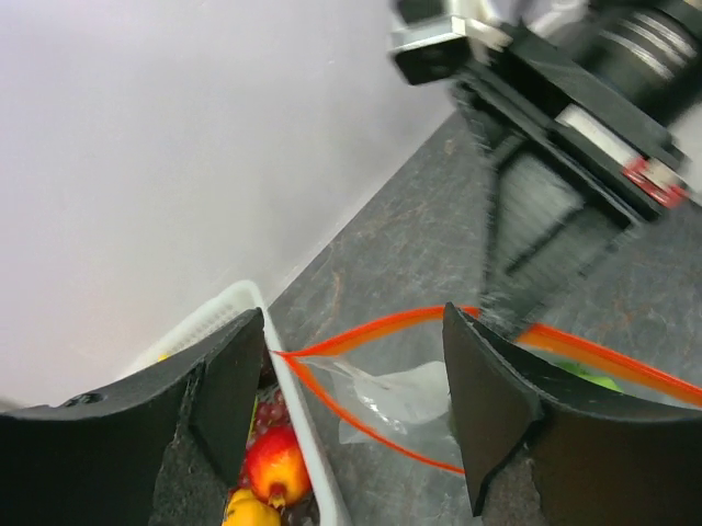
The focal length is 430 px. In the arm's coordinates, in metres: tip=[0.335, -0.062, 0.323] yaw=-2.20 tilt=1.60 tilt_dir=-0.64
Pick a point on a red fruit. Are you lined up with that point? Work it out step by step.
Red fruit: at (274, 466)
Where the gripper would land if lowered vertically: (552, 502)
Gap right in the image ≈ -0.227 m
Gap up in the image ≈ 0.041 m
Image right, in the arm's axes = (cos(yaw), sin(yaw)) = (cos(-2.20), sin(-2.20)) = (-0.589, -0.808)
Image up, in the arm's axes = (-sin(yaw), cos(yaw)) = (0.808, -0.589)
Move = gap right × image right + gap up × image up = -0.227 × (-0.589, -0.808) + 0.041 × (0.808, -0.589) = (0.167, 0.159) m
New position = tip + move = (0.335, -0.062) + (0.167, 0.159) = (0.502, 0.097) m
Length of the move = √(0.167² + 0.159²) = 0.231 m
Lined up (within 0.02 m)? 0.231 ≥ 0.02, so no
